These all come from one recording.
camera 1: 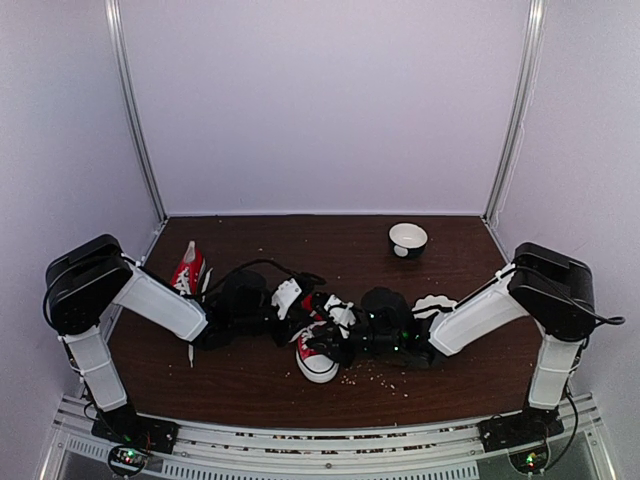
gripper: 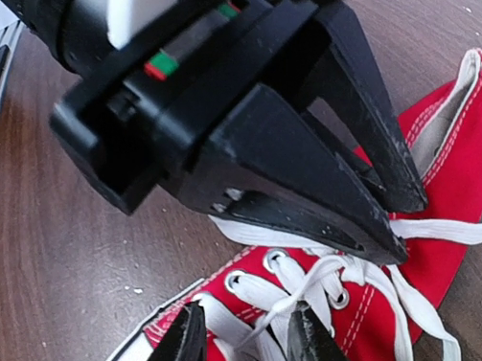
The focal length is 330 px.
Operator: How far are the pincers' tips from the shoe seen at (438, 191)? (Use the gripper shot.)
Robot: approx 0.102 m
